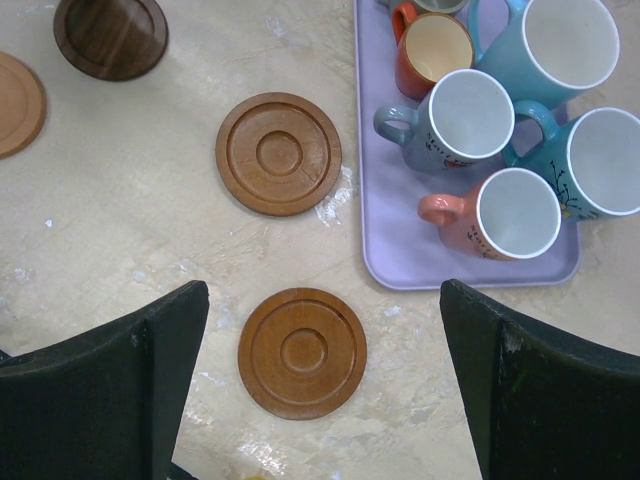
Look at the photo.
Compute the lateral displacement of the ringed reddish-brown coaster at [303, 342] from the center of the fingertips.
-> left: 0.02m
how far in front of the tool tip is the lavender tray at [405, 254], along the approach
1) 0.24m
2) 0.68m
3) 0.14m
4) 0.40m
-> 3)
How should I move, left or right, to get my gripper in line with the lavender tray?
1) right
2) left
-> 1)
what's the forward distance to the ringed reddish-brown coaster at [303, 342] from the fingertips along the gripper's axis
1) 0.03m
2) 0.06m
-> 2)
